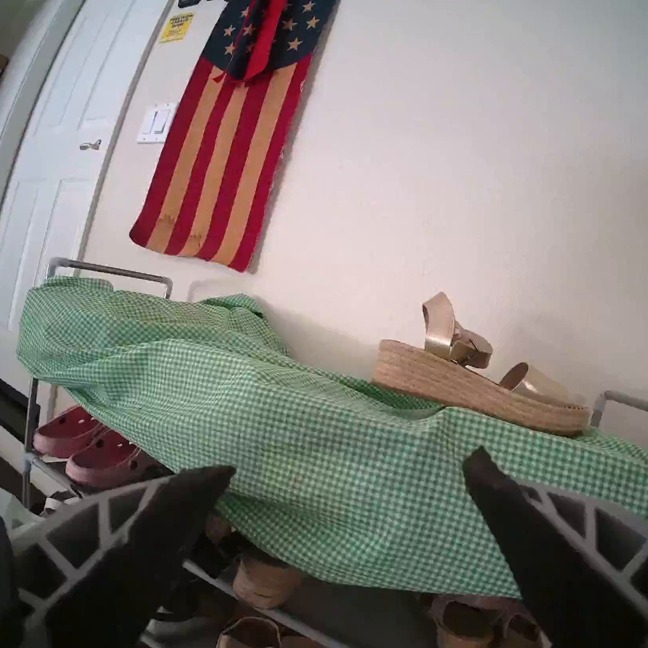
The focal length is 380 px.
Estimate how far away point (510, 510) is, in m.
0.087
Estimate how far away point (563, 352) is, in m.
0.593
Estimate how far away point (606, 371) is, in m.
0.570
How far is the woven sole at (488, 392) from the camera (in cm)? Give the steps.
Real span ≈ 24.8 cm
Endpoints: (377, 360), (588, 421)
Span in pixels = √((588 − 377)² + (421 − 360)²) = 220 px
Distance from the camera = focal length × real span / span in pixels = 380 × 24.8 / 220 = 42.8 cm
